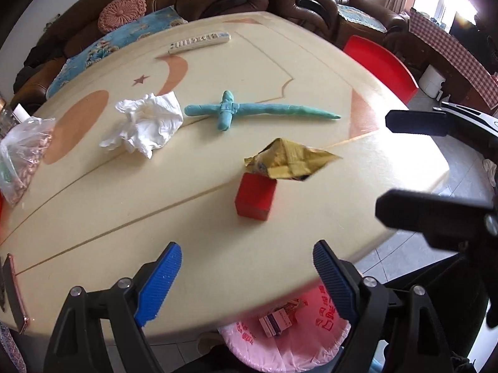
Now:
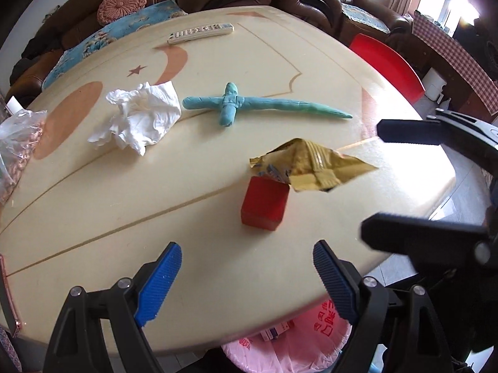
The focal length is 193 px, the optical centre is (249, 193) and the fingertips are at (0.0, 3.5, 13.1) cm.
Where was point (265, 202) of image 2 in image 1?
[256, 195]
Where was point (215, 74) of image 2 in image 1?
[214, 83]
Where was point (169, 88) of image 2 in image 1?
[172, 98]
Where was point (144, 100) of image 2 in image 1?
[149, 109]
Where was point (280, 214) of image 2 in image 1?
[269, 206]
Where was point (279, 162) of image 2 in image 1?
[266, 159]
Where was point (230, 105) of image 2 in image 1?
[227, 112]
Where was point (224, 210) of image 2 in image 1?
[222, 203]
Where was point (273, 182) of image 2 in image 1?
[263, 177]
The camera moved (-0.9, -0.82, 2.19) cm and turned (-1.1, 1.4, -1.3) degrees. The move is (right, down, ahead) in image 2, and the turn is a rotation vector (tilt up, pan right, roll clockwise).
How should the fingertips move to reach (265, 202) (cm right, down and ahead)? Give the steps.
Match in image 1: (256, 195)
Lens distortion: small
Without the rotation = (256, 195) rotated by (1.1, -1.4, 1.3) degrees = (251, 191)
Parallax in x = 251 − 265 = -14 px
Pixels from centre = 251 − 249 = 2 px
Depth = (focal length × move right − pixels from centre × move ahead) ÷ parallax = (193 × (-0.9) − 2 × 2.19) ÷ (-14) = (-173.7 − 4.38) ÷ (-14) = -178.08 ÷ (-14) = 12.7 cm
Right of the camera = (x − centre x) × depth ÷ focal length = (265 − 249) × 12.7 ÷ 193 = 1.1 cm
Down from the camera = (y − centre y) × depth ÷ focal length = (202 − 193) × 12.7 ÷ 193 = 0.6 cm
From the fingertips = (right, down, depth) − fingertips = (1.1, 0.6, 12.7) − (0.0, 3.5, 13.1) = (1.1, -2.9, -0.4) cm
Between the fingers? no
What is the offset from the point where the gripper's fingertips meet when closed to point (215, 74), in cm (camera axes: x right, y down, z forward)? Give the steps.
Match in image 1: (214, 83)
Lens distortion: too large to triangulate
Depth ≈ 23.4 cm
Right of the camera ≈ -4.7 cm
Down from the camera ≈ -17.0 cm
From the fingertips = (right, down, depth) − fingertips = (-4.7, -17.0, 23.4) − (0.0, 3.5, 13.1) = (-4.7, -20.5, 10.3) cm
Between the fingers? no
